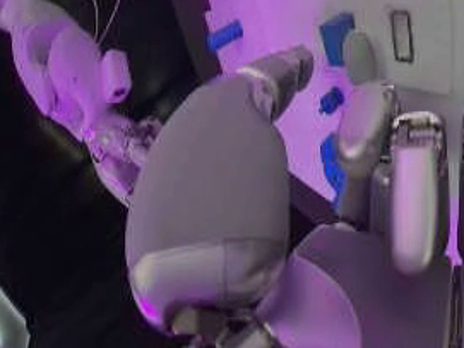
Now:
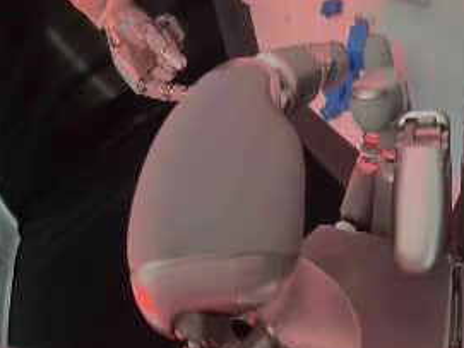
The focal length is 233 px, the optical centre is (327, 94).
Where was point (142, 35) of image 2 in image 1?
[124, 149]
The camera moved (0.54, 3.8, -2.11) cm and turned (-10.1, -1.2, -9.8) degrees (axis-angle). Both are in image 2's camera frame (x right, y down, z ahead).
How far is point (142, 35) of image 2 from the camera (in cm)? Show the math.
In image 1: (124, 149)
Lens distortion: too large to triangulate
Depth ~ 25.2 cm
